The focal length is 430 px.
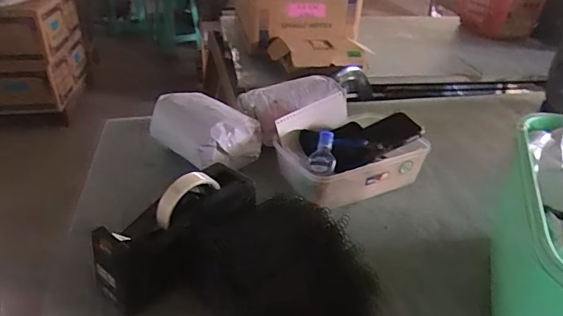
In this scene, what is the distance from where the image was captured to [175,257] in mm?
494

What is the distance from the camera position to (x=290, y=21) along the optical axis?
174.9 centimetres

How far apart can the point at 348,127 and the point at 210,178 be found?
331 mm

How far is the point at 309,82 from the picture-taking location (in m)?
0.871

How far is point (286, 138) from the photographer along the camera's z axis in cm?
74.5

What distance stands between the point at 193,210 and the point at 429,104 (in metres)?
0.668

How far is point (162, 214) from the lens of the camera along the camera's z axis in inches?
19.91

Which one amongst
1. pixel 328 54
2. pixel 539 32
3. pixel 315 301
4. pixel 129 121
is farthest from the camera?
pixel 539 32

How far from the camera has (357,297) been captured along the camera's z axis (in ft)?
1.582

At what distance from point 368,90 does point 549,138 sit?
48.71 inches

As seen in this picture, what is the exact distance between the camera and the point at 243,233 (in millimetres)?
511

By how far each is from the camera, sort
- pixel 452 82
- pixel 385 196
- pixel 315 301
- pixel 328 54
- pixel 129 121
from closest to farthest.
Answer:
1. pixel 315 301
2. pixel 385 196
3. pixel 129 121
4. pixel 328 54
5. pixel 452 82

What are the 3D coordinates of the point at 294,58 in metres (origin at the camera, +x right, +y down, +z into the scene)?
(0.050, -0.373, 1.603)

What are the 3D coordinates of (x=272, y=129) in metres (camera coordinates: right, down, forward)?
(-0.017, -0.052, 0.780)

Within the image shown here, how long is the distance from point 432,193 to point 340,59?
902 millimetres

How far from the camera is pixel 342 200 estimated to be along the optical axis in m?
0.670

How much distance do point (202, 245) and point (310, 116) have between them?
0.340 m

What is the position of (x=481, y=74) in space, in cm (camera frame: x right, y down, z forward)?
(79.5, -33.4, 170.5)

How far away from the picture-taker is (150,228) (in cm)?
51.1

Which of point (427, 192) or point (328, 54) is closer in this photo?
point (427, 192)

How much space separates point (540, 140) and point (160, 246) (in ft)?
1.523

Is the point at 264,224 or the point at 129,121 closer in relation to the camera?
the point at 264,224

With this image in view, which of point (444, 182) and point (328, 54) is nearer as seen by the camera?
point (444, 182)
